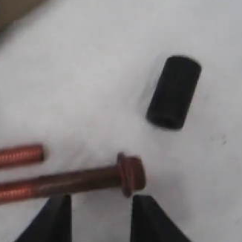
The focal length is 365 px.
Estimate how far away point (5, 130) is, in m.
0.168
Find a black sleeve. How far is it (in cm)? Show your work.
Pixel: (173, 92)
Opposite edges: (162, 128), (185, 57)
Apparent span = √((185 − 162)² + (128 − 57)²) = 75 px
Physical span ≈ 3.5 cm
Distance from the camera = focal length × physical span / apparent span = 365 × 3.5 / 75 = 17.0 cm
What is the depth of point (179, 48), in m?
0.193
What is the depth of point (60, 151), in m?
0.170
